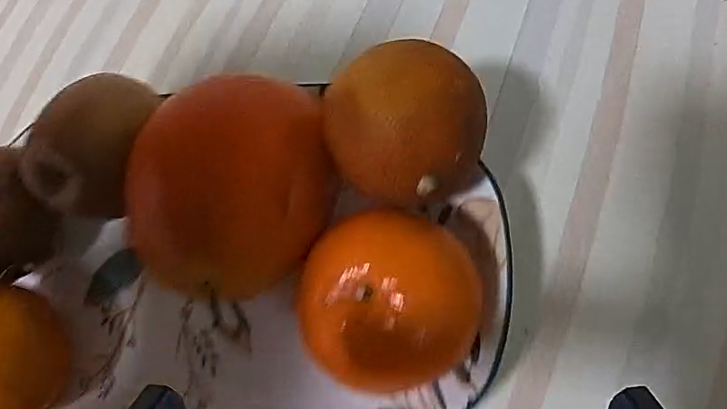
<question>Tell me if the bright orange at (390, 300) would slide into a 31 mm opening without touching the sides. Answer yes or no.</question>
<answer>no</answer>
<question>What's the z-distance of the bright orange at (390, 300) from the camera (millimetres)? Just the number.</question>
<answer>167</answer>
